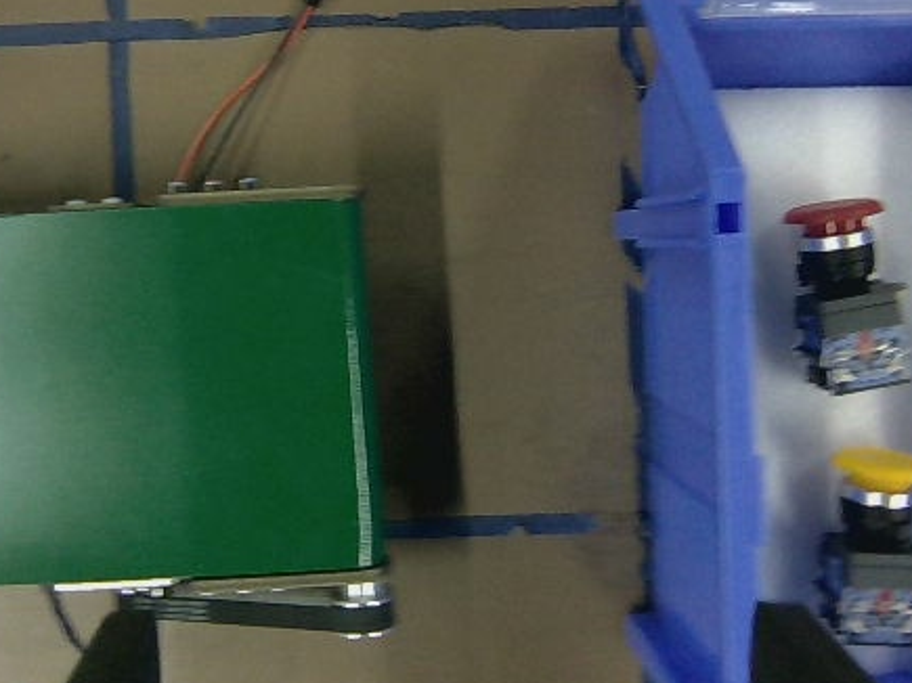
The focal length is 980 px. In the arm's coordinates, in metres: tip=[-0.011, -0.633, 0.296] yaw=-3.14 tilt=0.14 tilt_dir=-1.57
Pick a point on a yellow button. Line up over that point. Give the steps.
Yellow button: at (879, 468)
Spot straight below the gripper: (406, 419)
Offset right in the image ≈ 0.194 m
Offset up in the image ≈ -0.017 m
Image right, in the arm's axes = (cos(yaw), sin(yaw)) = (cos(-3.14), sin(-3.14)) = (-1.000, -0.002)
Image up, in the arm's axes = (-sin(yaw), cos(yaw)) = (0.002, -1.000)
Move = offset right × image right + offset up × image up = 0.194 × (-1.000, -0.002) + (-0.017) × (0.002, -1.000) = (-0.194, 0.017) m
New position = tip + move = (-0.011, -0.633) + (-0.194, 0.017) = (-0.205, -0.616) m
Length of the move = √((-0.194)² + 0.017²) = 0.195 m
Lined up already (within 0.02 m)? 0.195 ≥ 0.02, so no
